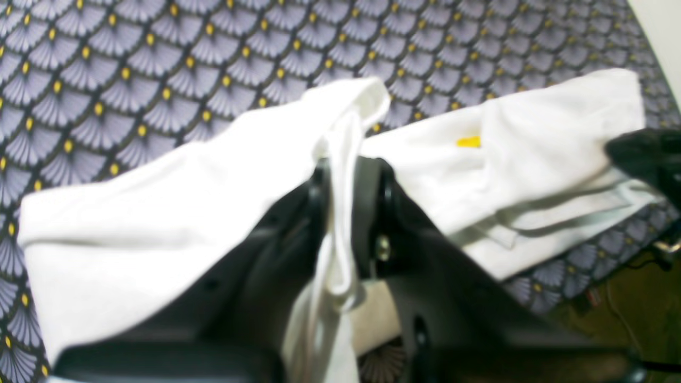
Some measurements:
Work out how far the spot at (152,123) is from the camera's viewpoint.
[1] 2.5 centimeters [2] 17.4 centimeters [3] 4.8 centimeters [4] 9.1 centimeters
2
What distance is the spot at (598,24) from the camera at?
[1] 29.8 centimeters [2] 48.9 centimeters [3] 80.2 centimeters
1
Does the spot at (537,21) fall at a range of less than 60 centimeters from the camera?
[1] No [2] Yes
2
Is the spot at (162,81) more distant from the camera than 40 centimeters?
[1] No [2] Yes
1
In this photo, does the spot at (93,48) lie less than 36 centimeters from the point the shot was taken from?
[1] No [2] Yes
2
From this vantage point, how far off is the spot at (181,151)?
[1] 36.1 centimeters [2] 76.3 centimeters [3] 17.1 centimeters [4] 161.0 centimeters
3
